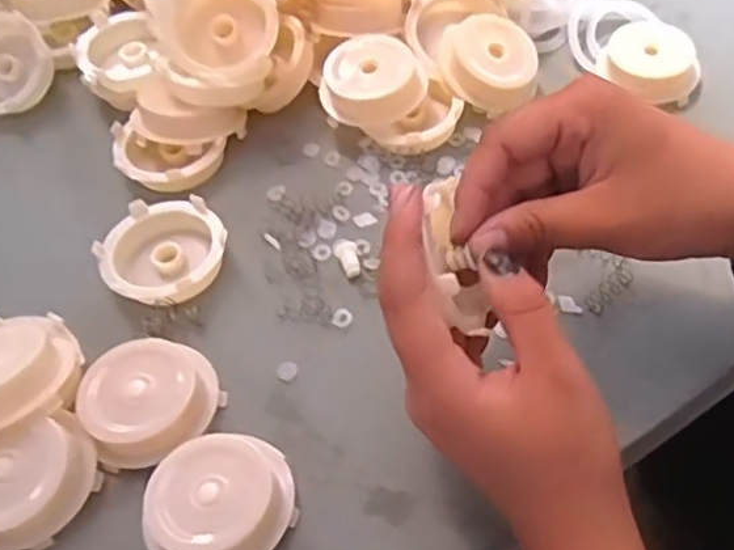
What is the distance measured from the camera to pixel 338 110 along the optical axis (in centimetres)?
41.3

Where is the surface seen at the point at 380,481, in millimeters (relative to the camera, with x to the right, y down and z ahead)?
(7, 85, 309)

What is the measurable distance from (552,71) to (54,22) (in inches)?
11.61

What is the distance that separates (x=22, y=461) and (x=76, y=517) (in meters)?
0.031

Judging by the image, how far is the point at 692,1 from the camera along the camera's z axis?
1.524 ft

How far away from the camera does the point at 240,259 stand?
1.265ft

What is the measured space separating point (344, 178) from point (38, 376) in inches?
6.86

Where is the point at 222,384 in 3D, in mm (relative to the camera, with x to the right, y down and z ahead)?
(-62, 49, 346)

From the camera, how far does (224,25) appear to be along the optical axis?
0.416 metres

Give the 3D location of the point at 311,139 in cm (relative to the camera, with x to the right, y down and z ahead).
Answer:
(-2.8, -7.4, 43.1)

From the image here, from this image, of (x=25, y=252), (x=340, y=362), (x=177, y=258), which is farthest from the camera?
(x=25, y=252)

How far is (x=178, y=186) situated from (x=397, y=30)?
0.153 m

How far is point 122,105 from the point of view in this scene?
461 mm

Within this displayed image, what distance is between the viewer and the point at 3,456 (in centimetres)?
31.5

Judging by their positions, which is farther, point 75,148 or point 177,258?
point 75,148

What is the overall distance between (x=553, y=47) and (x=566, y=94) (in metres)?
0.203

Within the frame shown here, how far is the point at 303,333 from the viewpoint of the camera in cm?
35.6

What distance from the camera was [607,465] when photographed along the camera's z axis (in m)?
0.248

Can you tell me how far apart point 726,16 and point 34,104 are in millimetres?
420

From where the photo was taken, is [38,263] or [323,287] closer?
[323,287]

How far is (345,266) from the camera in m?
0.374

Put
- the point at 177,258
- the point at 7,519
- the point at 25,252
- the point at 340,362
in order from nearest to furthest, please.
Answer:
the point at 7,519 → the point at 340,362 → the point at 177,258 → the point at 25,252
